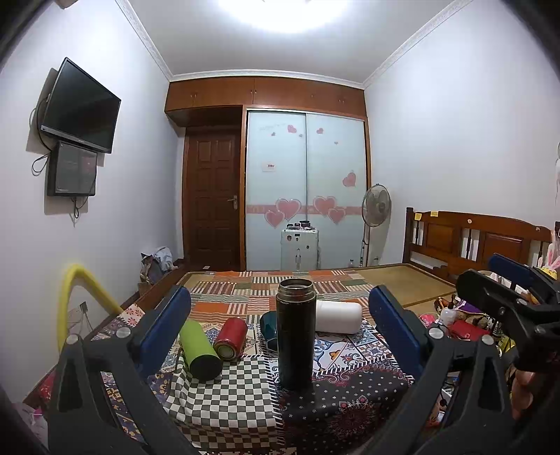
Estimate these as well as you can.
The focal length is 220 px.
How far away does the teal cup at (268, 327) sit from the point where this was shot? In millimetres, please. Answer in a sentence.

From the viewpoint of this photo, the teal cup at (268, 327) is 450 mm away.

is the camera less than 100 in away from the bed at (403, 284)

yes

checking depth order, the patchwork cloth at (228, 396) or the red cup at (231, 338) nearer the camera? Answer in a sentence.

Of the patchwork cloth at (228, 396) and the red cup at (231, 338), the lower depth value goes to the patchwork cloth.

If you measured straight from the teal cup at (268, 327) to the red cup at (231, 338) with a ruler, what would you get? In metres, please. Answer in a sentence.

A straight line from the teal cup at (268, 327) to the red cup at (231, 338) would be 0.091 m long.

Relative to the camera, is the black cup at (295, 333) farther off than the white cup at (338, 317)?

no

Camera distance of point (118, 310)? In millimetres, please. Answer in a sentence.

The estimated depth of point (118, 310) from the camera is 1131 mm.

